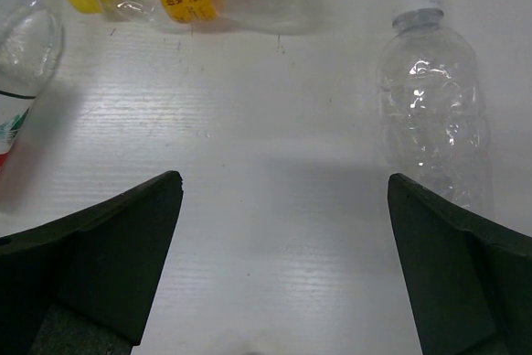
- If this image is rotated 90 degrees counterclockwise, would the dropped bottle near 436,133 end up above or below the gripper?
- Above.
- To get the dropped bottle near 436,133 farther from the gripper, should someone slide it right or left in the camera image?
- Right.
